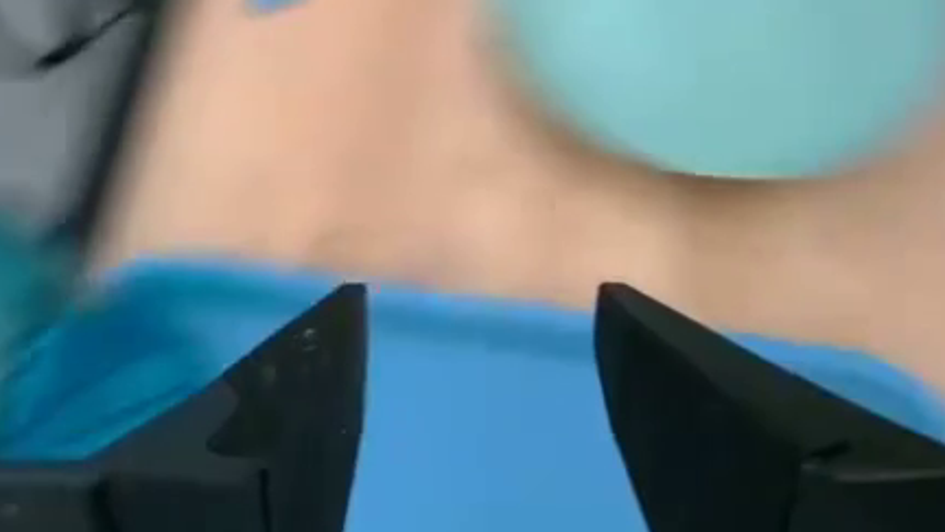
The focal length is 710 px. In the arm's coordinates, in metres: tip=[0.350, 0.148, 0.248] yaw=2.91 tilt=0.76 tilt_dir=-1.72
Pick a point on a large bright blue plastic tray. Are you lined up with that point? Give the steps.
Large bright blue plastic tray: at (495, 506)
Spot straight below the gripper: (488, 451)
Gap right in the image ~ 0.003 m
Gap up in the image ~ -0.025 m
Image right, in the arm's axes = (cos(yaw), sin(yaw)) = (cos(2.91), sin(2.91)) = (-0.973, 0.230)
Image up, in the arm's axes = (-sin(yaw), cos(yaw)) = (-0.230, -0.973)
Move = gap right * image right + gap up * image up = 0.003 * (-0.973, 0.230) + (-0.025) * (-0.230, -0.973) = (0.003, 0.025) m
New position = tip + move = (0.350, 0.148) + (0.003, 0.025) = (0.353, 0.173) m
Distance to move = sqrt(0.003**2 + 0.025**2) = 0.025 m
Lined up (within 0.02 m)? 0.025 >= 0.02, so no
